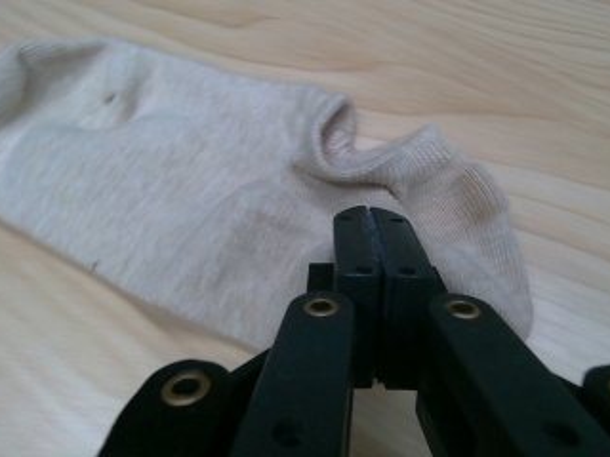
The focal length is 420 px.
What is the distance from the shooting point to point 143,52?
150 mm

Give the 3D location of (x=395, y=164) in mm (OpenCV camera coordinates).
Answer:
(23, -16, 101)

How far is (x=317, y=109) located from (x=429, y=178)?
38 mm

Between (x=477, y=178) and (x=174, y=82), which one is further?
(x=174, y=82)

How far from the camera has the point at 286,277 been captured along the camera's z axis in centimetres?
9.6

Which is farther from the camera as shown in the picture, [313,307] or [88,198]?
[88,198]

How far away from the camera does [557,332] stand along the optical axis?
10.0 centimetres

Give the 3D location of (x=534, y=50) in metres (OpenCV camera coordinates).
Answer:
(0.084, -0.065, 0.144)

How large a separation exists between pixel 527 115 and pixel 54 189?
144 mm

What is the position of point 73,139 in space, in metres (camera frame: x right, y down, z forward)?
(-0.069, -0.026, 0.128)

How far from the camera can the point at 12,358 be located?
0.110 meters

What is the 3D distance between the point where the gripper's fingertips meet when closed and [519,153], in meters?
0.060

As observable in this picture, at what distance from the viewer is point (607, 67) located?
0.454ft

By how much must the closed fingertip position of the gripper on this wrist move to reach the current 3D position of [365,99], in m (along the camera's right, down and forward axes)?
(0.004, -0.050, 0.028)

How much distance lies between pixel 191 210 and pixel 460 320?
6.9cm

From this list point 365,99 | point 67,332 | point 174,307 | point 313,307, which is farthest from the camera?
point 365,99

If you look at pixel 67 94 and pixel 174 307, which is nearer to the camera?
pixel 174 307

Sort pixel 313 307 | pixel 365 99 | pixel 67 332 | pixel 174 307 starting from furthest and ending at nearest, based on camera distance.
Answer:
pixel 365 99 > pixel 67 332 > pixel 174 307 > pixel 313 307

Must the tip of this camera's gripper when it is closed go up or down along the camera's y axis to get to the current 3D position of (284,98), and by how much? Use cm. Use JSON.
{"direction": "up", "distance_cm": 4.6}

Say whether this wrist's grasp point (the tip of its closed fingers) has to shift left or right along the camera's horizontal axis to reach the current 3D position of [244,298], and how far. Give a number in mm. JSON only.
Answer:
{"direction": "left", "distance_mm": 30}

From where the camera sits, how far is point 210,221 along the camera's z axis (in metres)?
0.102

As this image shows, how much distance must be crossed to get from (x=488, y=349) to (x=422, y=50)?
0.405 feet

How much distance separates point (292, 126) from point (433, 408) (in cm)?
8.1

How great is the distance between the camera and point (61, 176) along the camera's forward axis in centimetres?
11.9

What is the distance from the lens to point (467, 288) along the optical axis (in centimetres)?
8.8

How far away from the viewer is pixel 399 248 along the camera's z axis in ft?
0.268

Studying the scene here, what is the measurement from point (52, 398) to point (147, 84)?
98 mm
